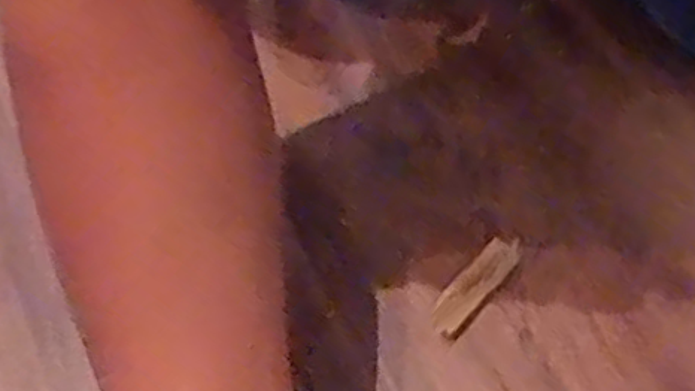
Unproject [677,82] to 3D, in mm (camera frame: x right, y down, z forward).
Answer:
(193, -66, 496)

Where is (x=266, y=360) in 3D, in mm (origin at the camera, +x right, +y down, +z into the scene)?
(-30, 61, 315)

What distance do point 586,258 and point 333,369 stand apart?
14.9 cm

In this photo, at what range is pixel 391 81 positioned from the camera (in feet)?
1.697

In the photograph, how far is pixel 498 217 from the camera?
46.6 centimetres

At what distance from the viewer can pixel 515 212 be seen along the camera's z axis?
1.527ft

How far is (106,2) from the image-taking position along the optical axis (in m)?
0.304

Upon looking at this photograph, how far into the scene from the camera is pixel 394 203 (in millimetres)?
476

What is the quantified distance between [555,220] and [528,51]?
0.376ft

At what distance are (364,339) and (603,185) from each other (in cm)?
16.0

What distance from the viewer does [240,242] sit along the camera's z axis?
1.074ft

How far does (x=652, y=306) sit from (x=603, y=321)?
28 millimetres

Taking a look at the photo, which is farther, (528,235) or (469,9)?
(469,9)

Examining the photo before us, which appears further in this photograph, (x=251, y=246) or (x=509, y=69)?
(x=509, y=69)

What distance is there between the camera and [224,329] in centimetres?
31.1

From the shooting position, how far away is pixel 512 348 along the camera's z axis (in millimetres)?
434

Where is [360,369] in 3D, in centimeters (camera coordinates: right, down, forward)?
(0.6, 8.8, 43.0)

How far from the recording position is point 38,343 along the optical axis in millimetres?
465

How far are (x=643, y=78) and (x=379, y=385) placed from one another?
0.238 metres

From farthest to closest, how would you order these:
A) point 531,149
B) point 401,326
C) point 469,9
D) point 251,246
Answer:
1. point 469,9
2. point 531,149
3. point 401,326
4. point 251,246

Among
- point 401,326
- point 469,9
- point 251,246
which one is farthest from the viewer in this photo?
point 469,9

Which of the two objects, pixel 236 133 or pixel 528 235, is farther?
pixel 528 235

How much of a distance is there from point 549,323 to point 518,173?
0.087m
